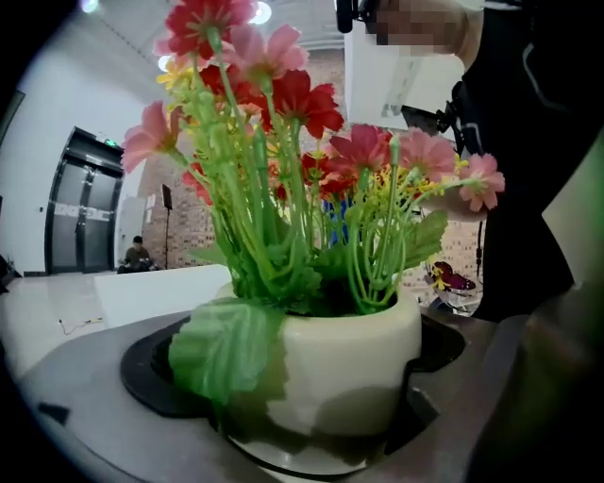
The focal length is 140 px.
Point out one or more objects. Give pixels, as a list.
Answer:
- cream flower pot [351, 358]
- green leaf [223, 353]

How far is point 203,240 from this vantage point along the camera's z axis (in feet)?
6.125
